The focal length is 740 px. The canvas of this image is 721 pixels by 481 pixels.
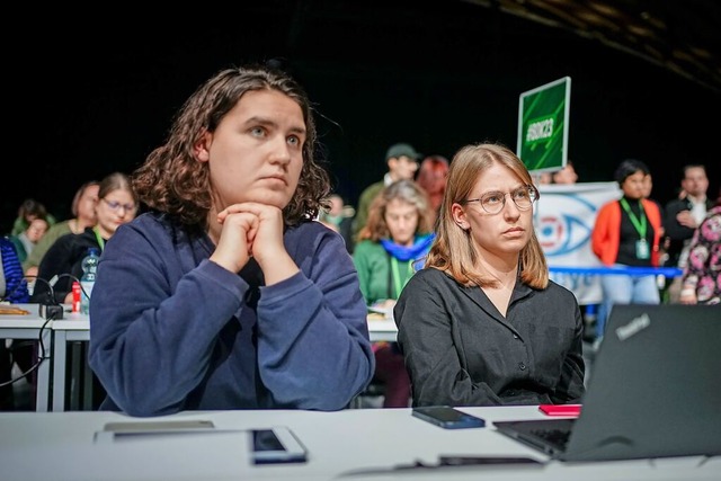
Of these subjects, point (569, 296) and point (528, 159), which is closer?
point (569, 296)

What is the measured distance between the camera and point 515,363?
1880mm

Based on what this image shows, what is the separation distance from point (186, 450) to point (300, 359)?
366 millimetres

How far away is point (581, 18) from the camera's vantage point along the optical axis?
465 inches

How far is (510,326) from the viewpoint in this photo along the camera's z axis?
6.31 ft

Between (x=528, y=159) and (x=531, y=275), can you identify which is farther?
(x=528, y=159)

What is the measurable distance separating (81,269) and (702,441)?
11.3ft

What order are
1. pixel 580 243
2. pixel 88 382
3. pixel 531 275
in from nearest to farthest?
pixel 531 275, pixel 88 382, pixel 580 243

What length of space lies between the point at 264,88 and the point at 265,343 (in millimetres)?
515

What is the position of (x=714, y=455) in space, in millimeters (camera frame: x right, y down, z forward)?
(511, 310, 1069)

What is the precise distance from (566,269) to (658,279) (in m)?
1.29

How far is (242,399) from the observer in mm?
1461

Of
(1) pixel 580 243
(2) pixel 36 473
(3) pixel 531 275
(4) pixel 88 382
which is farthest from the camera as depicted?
(1) pixel 580 243

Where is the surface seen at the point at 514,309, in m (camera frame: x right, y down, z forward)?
(0.41, 0.18, 1.98)

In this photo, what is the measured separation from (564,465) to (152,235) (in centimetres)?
91

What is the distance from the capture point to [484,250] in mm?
2051

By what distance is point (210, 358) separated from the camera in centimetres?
140

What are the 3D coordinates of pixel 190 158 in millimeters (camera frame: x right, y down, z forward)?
(-362, -176, 1584)

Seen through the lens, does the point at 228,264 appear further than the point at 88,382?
No

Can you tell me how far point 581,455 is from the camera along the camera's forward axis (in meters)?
1.00

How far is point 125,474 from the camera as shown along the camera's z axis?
0.90 m

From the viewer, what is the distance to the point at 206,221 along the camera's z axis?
5.19 ft

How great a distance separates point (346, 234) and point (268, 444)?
174 inches
